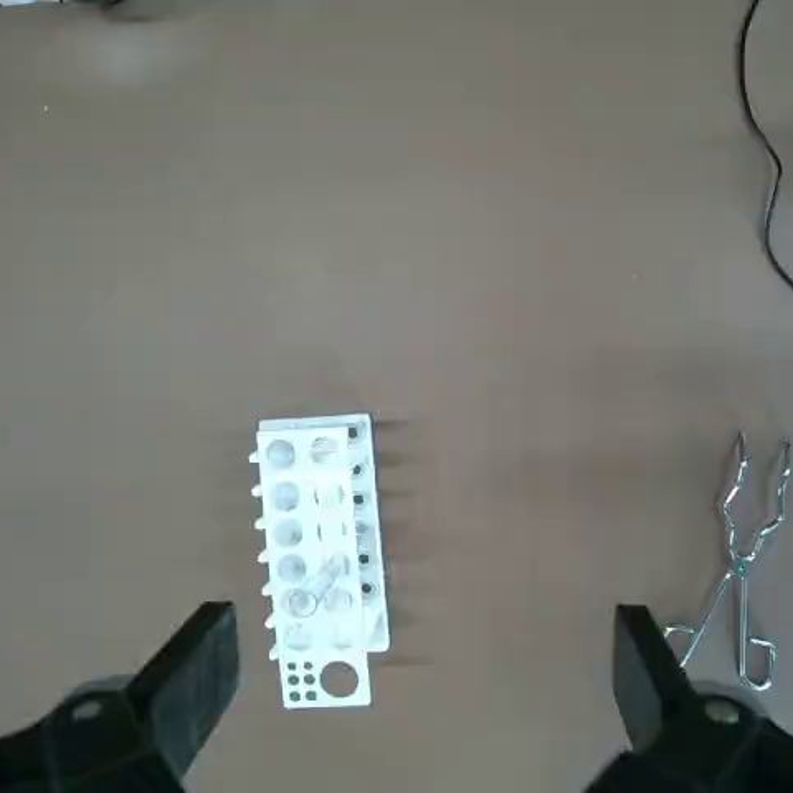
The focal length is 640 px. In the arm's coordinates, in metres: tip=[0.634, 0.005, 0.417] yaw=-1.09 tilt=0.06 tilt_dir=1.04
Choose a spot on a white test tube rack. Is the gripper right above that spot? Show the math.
White test tube rack: pixel (322, 555)
Where the gripper would land: (478, 428)
Offset right in the image ≈ -0.118 m
Offset up in the image ≈ -0.088 m
Image right, in the arm's axes = (cos(yaw), sin(yaw)) = (cos(-1.09), sin(-1.09)) = (0.462, -0.887)
Image up, in the arm's axes = (-sin(yaw), cos(yaw)) = (0.887, 0.462)
Move = offset right * image right + offset up * image up = -0.118 * (0.462, -0.887) + (-0.088) * (0.887, 0.462) = (-0.133, 0.064) m
Target = tip + move = (0.634, 0.005) + (-0.133, 0.064) = (0.501, 0.069) m
Length of the move = sqrt((-0.133)^2 + 0.064^2) = 0.148 m
Lined up (within 0.02 m)? 0.148 >= 0.02, so no
